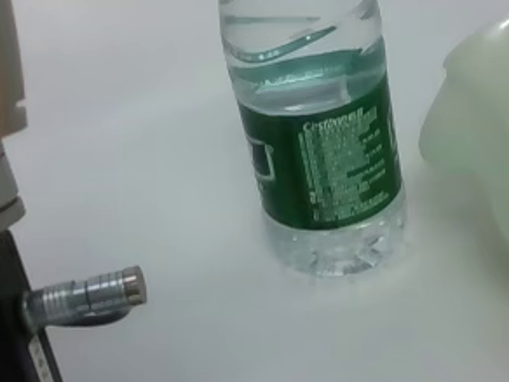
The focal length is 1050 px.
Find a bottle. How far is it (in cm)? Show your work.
Pixel: (300, 14)
Edge pixels: (226, 55), (381, 29)
Size in the image = sqrt((381 - 226)**2 + (55 - 29)**2) = 157 px
Real size ~ 5.7 cm
Depth = focal length * real size / size in the image = 1050 * 5.7 / 157 = 38.1 cm
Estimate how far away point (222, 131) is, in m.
0.54
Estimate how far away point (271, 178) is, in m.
0.41
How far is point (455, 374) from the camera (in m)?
0.38
